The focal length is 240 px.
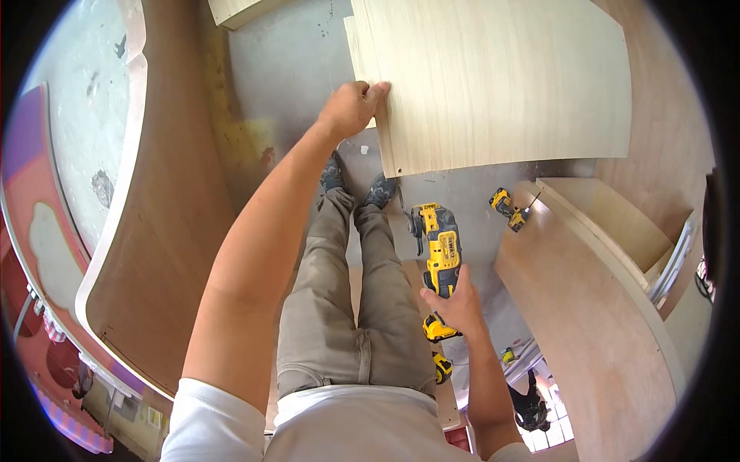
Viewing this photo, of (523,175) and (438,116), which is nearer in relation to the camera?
(438,116)

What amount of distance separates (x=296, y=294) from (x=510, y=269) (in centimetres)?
118.3

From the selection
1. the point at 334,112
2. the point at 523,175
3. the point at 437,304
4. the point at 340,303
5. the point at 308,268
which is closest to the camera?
the point at 334,112

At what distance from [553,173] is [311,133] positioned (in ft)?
4.822

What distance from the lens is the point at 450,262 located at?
0.407m

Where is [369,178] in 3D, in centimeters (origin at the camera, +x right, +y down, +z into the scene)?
(4.1, -21.4, 101.0)

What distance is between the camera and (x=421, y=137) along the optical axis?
382 millimetres

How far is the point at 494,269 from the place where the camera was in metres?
1.371

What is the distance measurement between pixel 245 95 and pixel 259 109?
0.309 feet

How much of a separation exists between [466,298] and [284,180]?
13.82 inches

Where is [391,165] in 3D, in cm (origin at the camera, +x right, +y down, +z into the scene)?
(5.6, -11.2, 41.1)

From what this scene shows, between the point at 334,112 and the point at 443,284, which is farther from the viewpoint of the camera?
the point at 443,284

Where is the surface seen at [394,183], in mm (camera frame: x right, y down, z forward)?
(151, -195, 1016)

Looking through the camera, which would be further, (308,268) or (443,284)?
(308,268)

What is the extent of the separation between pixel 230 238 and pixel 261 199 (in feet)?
0.171

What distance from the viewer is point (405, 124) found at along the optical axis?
0.371 meters

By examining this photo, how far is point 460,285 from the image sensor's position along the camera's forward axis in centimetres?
39.9

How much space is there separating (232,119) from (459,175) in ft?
3.470

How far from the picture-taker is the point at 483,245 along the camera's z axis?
1242 millimetres

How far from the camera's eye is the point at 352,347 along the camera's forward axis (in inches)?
17.43

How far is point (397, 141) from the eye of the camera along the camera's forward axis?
38.9cm

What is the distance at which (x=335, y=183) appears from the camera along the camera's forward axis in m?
0.920

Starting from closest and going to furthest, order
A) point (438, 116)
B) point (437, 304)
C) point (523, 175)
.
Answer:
point (438, 116), point (437, 304), point (523, 175)
